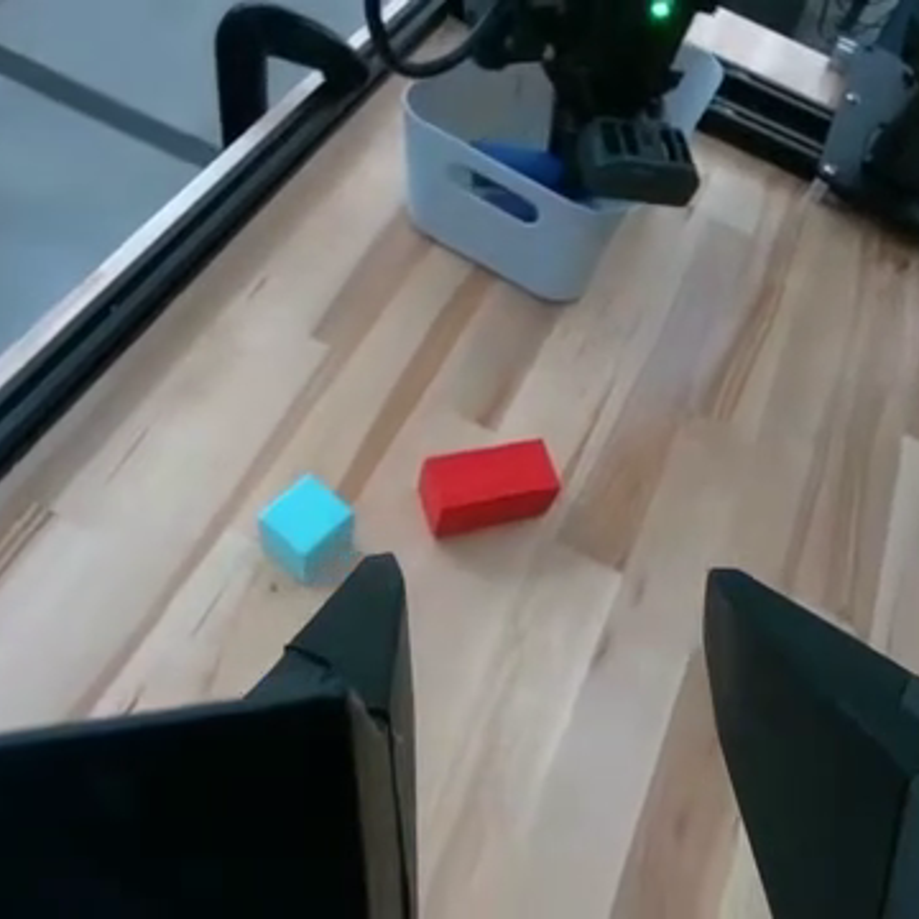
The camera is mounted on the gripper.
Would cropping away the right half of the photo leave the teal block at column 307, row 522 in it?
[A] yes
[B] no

A

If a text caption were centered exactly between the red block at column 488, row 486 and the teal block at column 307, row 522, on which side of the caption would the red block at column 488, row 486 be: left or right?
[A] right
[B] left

A

